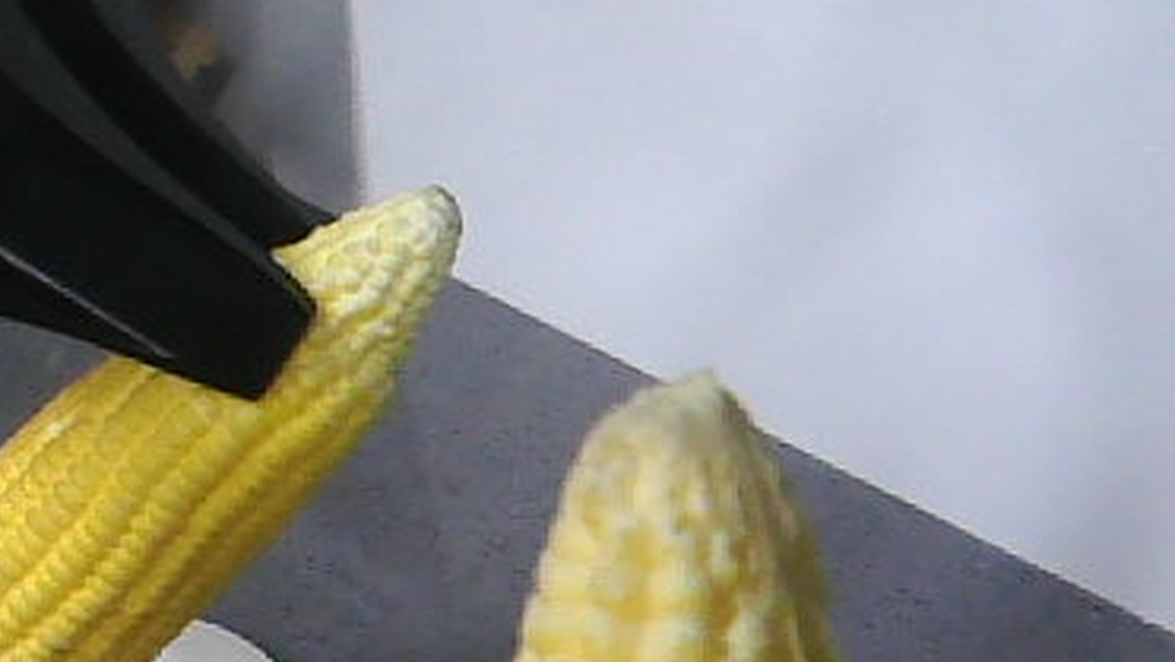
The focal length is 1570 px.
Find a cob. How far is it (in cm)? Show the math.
Location: (128, 505)
Edges: (38, 417), (215, 593)
Size in pixels = √((215 − 38)² + (593 − 417)²) = 250 px
True size ≈ 4.7 cm
Depth = focal length × true size / size in pixels = 1570 × 4.7 / 250 = 29.5 cm
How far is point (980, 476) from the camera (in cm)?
77.5
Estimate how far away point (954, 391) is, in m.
0.761
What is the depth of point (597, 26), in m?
0.828
